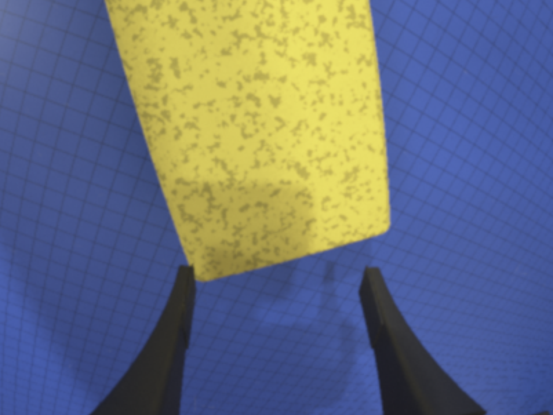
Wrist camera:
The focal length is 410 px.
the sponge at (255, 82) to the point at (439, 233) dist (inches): 5
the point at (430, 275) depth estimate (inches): 8
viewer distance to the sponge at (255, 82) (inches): 4
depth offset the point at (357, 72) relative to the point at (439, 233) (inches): -3
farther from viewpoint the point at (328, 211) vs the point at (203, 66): point at (328, 211)
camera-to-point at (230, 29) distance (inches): 4
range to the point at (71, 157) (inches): 6
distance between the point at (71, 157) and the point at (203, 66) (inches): 3
